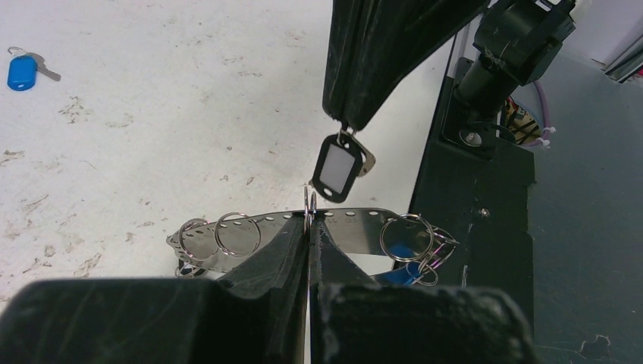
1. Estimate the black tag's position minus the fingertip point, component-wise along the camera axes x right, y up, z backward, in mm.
[14, 25, -6]
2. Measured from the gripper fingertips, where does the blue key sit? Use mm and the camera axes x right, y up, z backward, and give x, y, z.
[-298, 124, -179]
